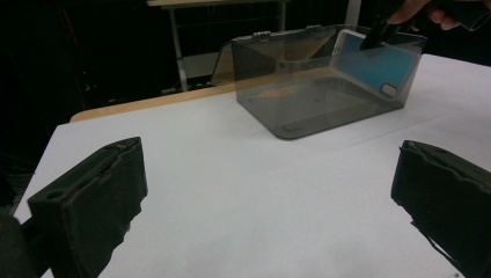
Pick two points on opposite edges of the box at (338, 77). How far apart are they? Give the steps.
Actual size ≈ 25.6 cm
Endpoints: (237, 90), (416, 68)
Size in the image = √((416 − 237)² + (90 − 68)²) = 180 px
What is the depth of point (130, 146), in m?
0.082
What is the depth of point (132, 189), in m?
0.081
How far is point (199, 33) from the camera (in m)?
1.739
